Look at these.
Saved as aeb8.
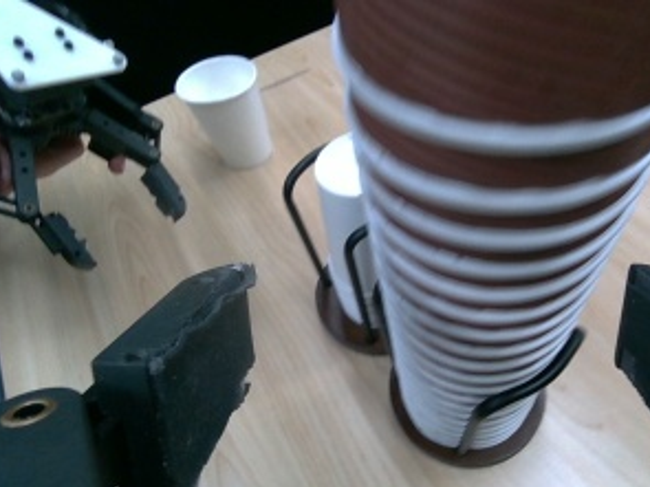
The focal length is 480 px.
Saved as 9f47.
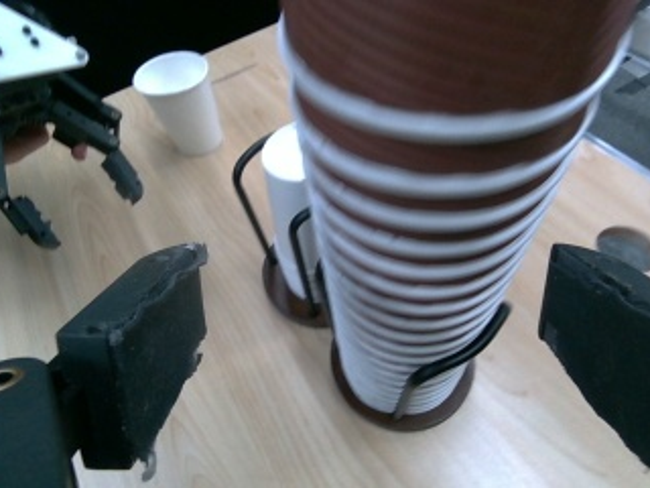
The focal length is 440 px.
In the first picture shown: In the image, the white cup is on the left.
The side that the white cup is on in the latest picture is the left.
